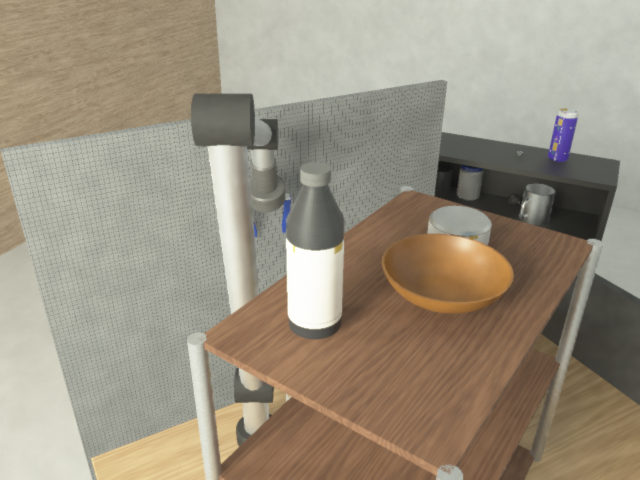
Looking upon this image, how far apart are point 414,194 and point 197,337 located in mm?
467

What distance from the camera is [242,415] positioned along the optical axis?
1137mm

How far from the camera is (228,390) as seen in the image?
61.49 inches

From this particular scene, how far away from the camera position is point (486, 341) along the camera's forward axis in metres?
0.65

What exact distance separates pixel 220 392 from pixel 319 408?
104.5 centimetres

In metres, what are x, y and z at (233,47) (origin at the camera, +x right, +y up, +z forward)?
(-0.650, 1.447, 4.447)

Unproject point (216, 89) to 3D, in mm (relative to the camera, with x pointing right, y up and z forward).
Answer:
(-806, 1172, 4608)

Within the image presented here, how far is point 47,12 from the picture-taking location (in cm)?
310.1

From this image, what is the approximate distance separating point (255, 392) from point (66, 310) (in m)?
0.49

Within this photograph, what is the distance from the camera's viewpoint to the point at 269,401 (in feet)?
3.29

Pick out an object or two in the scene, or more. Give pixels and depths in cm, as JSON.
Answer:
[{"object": "bottle", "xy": [315, 256], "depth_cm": 59.4}]

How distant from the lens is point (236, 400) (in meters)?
1.00

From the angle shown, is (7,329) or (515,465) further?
(7,329)

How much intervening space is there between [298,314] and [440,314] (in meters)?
0.17

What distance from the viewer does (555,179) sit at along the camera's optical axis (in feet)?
5.68

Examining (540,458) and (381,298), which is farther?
(540,458)

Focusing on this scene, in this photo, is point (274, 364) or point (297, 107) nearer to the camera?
point (274, 364)

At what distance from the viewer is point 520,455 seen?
3.443ft
